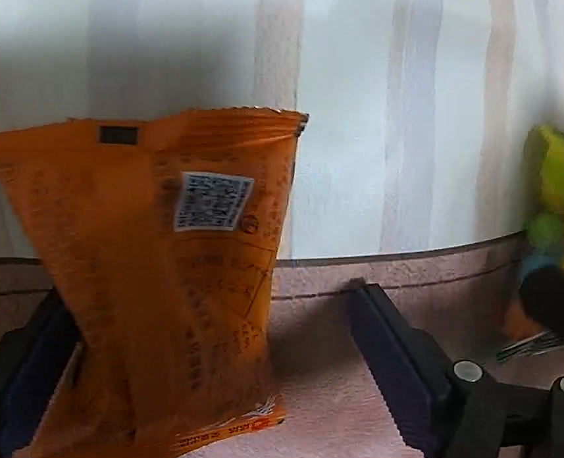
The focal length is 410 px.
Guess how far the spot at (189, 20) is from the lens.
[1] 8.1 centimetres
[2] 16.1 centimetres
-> 1
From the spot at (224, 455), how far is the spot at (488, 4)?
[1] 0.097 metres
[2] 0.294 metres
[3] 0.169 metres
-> 3
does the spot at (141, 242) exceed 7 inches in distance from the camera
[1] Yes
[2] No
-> 2
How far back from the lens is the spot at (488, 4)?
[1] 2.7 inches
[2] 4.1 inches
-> 2
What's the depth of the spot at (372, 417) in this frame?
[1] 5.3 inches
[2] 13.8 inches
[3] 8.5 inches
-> 1
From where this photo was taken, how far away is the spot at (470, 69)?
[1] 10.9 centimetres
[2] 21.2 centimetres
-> 1
